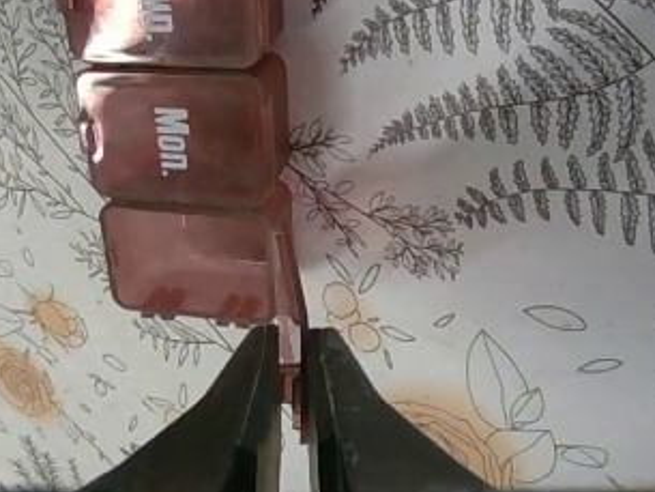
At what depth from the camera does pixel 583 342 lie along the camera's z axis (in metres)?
0.174

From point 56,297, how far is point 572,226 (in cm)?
15.2

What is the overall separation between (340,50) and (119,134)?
4.7 cm

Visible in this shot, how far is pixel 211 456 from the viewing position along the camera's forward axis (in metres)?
0.088

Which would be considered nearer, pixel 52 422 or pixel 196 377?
pixel 196 377

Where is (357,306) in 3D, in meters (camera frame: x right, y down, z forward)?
(0.007, 0.014, 0.196)

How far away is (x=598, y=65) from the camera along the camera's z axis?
148mm

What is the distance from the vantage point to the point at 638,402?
0.571ft

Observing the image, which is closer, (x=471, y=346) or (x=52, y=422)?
(x=471, y=346)

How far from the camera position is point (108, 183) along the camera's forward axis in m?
0.174

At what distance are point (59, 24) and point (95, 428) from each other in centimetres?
13.0

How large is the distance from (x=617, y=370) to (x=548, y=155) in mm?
48

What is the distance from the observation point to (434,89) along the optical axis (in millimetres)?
164

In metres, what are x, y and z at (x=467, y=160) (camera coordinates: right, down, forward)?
(0.027, -0.017, 0.167)

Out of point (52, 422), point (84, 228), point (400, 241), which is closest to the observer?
point (400, 241)

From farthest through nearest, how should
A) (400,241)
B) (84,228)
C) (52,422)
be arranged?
(52,422) > (84,228) > (400,241)

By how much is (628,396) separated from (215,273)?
0.292 ft

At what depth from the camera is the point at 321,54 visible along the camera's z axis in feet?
0.561

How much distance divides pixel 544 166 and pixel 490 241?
0.80 inches

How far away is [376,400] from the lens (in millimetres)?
106

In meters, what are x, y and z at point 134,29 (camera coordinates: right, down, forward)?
(-0.036, -0.040, 0.155)

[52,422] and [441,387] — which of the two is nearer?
[441,387]

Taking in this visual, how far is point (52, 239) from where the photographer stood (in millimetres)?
235
